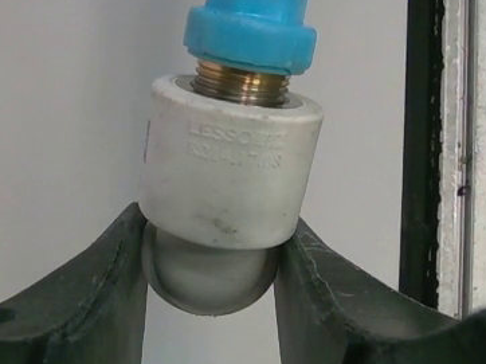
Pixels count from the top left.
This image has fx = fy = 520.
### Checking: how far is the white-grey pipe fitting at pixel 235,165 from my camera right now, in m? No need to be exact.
0.10

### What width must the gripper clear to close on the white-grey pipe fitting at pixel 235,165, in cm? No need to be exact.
3

